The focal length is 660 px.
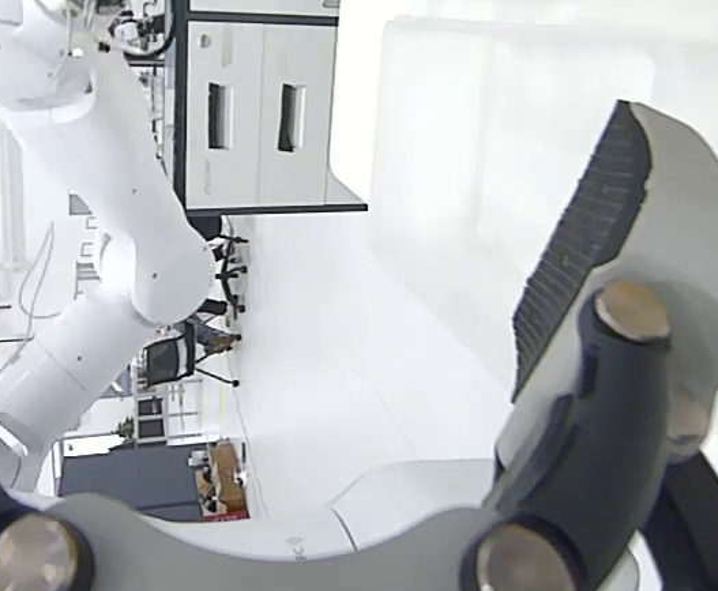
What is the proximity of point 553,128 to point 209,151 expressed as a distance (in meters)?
0.764

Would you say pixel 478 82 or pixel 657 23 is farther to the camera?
pixel 478 82

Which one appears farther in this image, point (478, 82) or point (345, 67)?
point (345, 67)

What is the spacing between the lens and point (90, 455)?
525.6 centimetres

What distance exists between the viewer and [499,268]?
0.575 m

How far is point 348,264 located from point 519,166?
2532mm

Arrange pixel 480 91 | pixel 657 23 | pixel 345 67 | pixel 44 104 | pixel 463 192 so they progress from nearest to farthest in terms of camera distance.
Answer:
pixel 657 23
pixel 44 104
pixel 480 91
pixel 463 192
pixel 345 67

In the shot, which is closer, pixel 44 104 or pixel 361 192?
pixel 44 104

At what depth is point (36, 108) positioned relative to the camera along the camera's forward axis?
471 mm

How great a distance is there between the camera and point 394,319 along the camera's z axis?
265.2cm

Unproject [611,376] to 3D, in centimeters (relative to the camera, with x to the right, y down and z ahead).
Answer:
(2.6, 0.8, 7.5)

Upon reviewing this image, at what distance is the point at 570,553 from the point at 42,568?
0.153 feet

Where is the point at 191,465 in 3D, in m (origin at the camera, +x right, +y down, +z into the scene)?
(-1.314, 1.259, 5.206)

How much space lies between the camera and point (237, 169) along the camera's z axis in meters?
1.148

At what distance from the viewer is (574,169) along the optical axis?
46.2 cm

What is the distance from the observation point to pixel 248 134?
1.140m

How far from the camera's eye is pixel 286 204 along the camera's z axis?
1.223m

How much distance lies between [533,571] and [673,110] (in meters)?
0.370

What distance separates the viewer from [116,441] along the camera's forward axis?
5437 millimetres

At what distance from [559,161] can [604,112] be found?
0.060 m

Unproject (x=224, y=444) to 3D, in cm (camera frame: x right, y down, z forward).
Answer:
(-107.7, 111.2, 523.1)

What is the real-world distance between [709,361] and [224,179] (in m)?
1.117

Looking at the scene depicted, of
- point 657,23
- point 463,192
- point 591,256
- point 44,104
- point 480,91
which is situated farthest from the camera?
point 463,192
